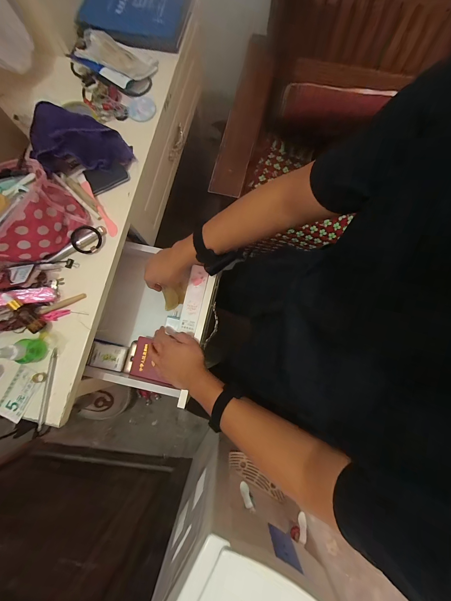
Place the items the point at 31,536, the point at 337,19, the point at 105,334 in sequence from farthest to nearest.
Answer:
1. the point at 337,19
2. the point at 31,536
3. the point at 105,334

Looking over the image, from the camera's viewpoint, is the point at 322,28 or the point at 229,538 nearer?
the point at 229,538

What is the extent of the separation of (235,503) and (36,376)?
1.480ft

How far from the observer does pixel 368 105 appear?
551 millimetres

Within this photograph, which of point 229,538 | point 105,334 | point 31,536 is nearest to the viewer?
point 229,538

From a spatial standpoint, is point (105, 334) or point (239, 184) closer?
point (105, 334)

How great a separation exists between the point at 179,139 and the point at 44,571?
42.16 inches

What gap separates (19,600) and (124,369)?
0.464 m

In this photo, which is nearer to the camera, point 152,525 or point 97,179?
point 97,179

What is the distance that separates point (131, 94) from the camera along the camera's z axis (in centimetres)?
54.9

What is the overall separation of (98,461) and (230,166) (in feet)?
3.990

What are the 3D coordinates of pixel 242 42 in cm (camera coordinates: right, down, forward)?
(6.4, -95.3, 90.1)

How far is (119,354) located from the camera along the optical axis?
56.2 centimetres

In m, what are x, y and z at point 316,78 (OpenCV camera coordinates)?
(0.288, -0.700, 0.769)

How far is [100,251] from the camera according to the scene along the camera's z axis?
49.5cm

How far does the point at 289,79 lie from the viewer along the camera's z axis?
2.497 ft

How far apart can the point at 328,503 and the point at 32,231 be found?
579 millimetres

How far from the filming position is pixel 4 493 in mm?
720

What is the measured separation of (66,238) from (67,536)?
779 mm

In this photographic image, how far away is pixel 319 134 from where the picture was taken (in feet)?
2.673

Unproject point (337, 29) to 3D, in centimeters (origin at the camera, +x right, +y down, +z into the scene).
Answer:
(34.1, -82.5, 74.2)

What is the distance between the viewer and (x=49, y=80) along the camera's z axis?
577 mm

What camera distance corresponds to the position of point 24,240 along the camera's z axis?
1.378 ft
